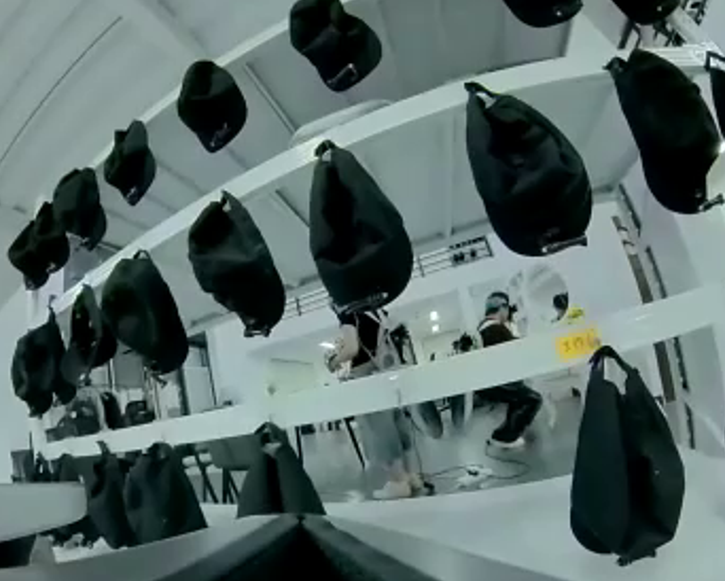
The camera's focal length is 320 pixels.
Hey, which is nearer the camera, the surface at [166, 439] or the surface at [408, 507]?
The surface at [166, 439]
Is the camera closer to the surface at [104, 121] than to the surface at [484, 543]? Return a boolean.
False
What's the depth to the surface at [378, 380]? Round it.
44 cm
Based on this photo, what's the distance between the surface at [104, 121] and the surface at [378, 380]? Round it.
232 cm
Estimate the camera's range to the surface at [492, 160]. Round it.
42 cm
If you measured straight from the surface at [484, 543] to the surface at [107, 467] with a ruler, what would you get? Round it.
85 cm
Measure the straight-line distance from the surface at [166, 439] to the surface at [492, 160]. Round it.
71 cm
